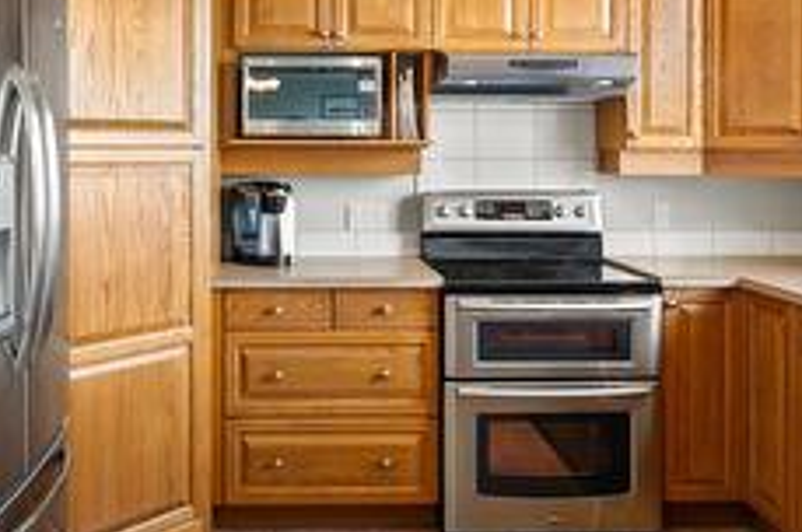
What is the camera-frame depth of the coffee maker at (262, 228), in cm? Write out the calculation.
Opposite edges: (258, 179), (258, 265)
Physical span across the line of sight ≈ 32.7 cm
Span in the image = 265 − 179 = 86 px
Focal length ≈ 870 px
Distance = focal length × physical span / span in the image = 870 × 32.7 / 86 = 330.8 cm
